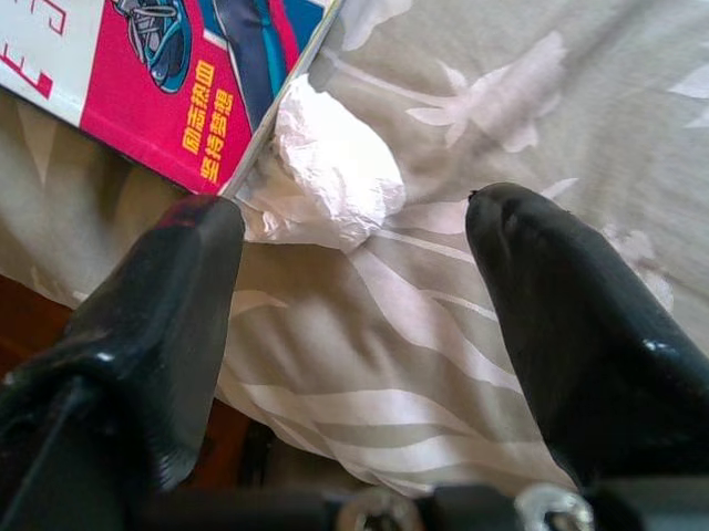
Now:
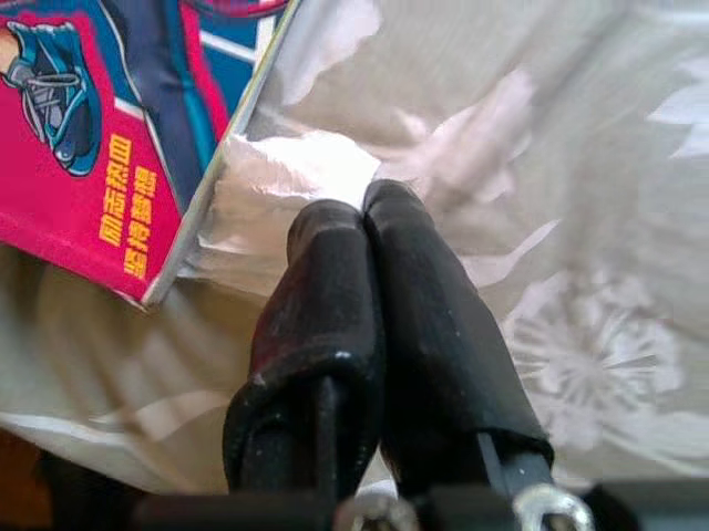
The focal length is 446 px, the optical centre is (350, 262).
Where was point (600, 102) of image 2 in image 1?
[626, 71]
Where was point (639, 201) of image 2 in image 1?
[652, 165]
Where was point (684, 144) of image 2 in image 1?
[700, 116]
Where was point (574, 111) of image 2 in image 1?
[600, 78]
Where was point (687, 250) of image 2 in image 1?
[692, 213]
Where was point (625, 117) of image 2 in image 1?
[647, 87]
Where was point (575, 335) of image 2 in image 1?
hidden
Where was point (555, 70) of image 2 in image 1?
[587, 39]
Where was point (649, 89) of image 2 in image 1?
[673, 62]
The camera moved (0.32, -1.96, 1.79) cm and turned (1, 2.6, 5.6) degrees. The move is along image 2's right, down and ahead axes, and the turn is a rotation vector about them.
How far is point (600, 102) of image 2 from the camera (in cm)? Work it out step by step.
Match in image 1: (626, 71)
Lens distortion: small
With the camera's turn undone = (626, 71) rotated by (-1, -2.6, -5.6) degrees = (578, 61)
Disparity in y = 61 - 102 = -41 px
Pixels from centre = 61 - 262 = -201 px
Depth = (focal length * move down - pixels from centre * move ahead) / disparity = (446 * (-1.96) - (-201) * 1.79) / (-41) = (-874.16 - (-359.79)) / (-41) = -514.37 / (-41) = 12.5 cm
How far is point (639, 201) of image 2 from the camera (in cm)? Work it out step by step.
Match in image 1: (652, 165)
Lens distortion: small
With the camera's turn undone = (652, 165) rotated by (-1, -2.6, -5.6) degrees = (612, 149)
Disparity in y = 149 - 201 = -52 px
Pixels from centre = 149 - 262 = -113 px
Depth = (focal length * move down - pixels from centre * move ahead) / disparity = (446 * (-1.96) - (-113) * 1.79) / (-52) = (-874.16 - (-202.27)) / (-52) = -671.89 / (-52) = 12.9 cm
